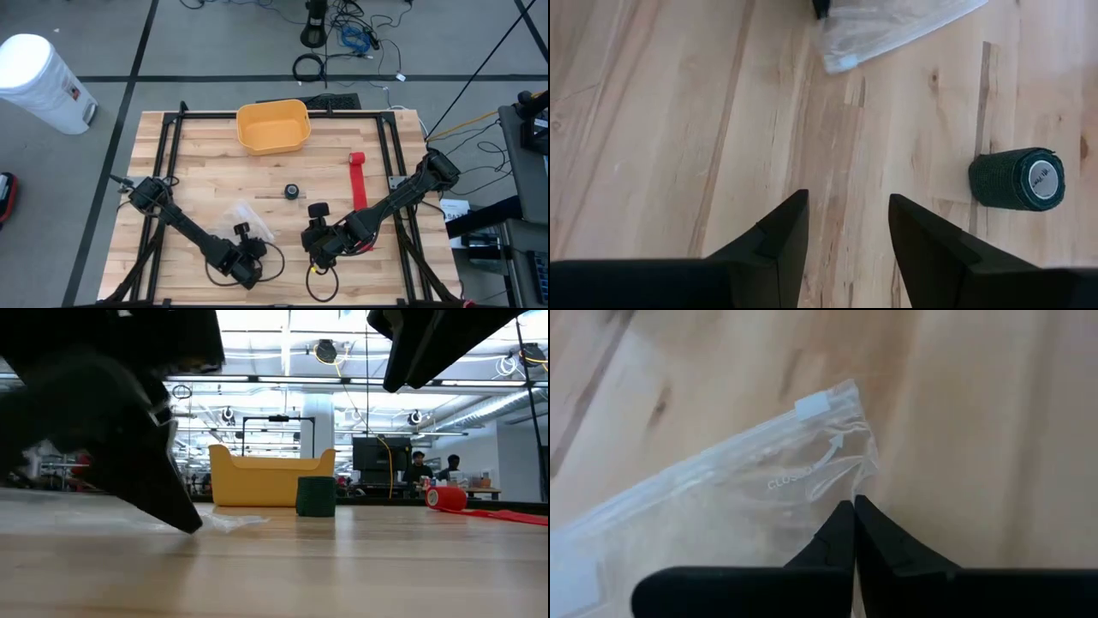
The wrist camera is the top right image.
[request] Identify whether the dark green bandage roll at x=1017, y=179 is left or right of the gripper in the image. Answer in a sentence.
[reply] To line up with the dark green bandage roll at x=1017, y=179, the gripper must shift right.
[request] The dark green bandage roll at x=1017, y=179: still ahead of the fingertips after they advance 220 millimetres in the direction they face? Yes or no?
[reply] No
